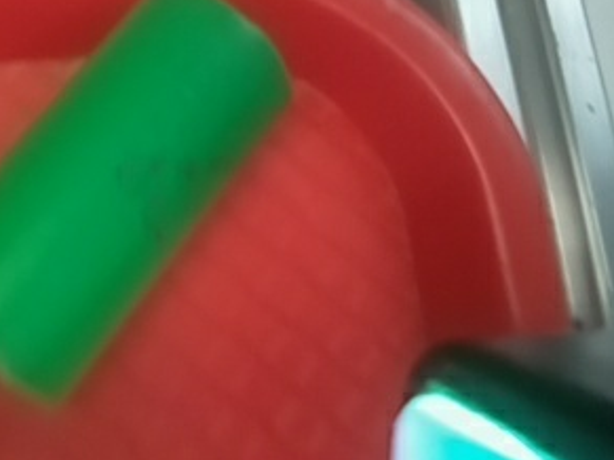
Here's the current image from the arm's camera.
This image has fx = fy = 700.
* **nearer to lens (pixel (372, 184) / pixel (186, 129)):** pixel (186, 129)
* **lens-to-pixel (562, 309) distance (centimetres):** 13
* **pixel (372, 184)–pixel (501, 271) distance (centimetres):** 3
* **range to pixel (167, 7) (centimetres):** 12
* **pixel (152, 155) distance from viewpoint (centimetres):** 11
